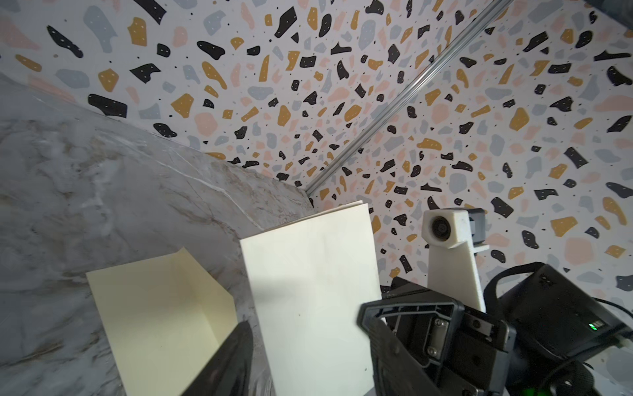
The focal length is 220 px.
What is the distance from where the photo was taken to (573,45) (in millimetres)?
586

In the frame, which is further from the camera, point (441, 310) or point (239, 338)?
point (441, 310)

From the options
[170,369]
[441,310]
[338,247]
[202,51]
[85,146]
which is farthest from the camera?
[202,51]

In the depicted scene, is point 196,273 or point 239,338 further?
point 196,273

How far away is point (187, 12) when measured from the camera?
0.384m

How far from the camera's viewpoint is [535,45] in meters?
0.623

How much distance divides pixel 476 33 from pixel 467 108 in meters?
0.216

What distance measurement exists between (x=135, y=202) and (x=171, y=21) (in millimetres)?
298

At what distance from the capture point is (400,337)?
0.633 feet

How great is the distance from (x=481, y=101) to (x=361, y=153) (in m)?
0.392

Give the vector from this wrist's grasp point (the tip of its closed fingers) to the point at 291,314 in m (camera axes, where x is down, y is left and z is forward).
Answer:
(0.012, 0.012, 0.047)

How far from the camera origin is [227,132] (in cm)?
59.4

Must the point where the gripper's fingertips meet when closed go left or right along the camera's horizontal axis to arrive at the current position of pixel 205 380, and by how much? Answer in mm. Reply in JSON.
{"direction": "left", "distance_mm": 30}

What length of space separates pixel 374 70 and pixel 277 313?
28.16 inches

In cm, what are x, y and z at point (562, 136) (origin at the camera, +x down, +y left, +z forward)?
(-17.8, -65.7, 58.1)

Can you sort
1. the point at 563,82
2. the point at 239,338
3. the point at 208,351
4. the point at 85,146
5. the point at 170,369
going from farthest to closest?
the point at 563,82 > the point at 85,146 > the point at 208,351 > the point at 170,369 > the point at 239,338

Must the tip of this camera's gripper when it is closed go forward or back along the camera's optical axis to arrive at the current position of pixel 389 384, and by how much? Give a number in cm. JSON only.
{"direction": "back", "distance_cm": 2.3}

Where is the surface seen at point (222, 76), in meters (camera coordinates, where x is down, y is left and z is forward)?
(-0.272, 0.197, 0.485)

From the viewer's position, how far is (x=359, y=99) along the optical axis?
2.355 feet

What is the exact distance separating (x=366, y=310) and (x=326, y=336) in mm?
34

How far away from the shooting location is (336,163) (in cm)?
90.2

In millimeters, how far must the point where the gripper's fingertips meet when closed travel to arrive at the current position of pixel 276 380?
69

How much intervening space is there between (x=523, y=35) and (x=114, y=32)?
0.993 metres

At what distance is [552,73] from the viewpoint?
1.972ft

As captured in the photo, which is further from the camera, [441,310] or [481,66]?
[481,66]

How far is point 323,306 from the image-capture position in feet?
0.495

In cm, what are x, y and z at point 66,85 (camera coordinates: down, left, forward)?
(-20.0, 42.3, 38.1)
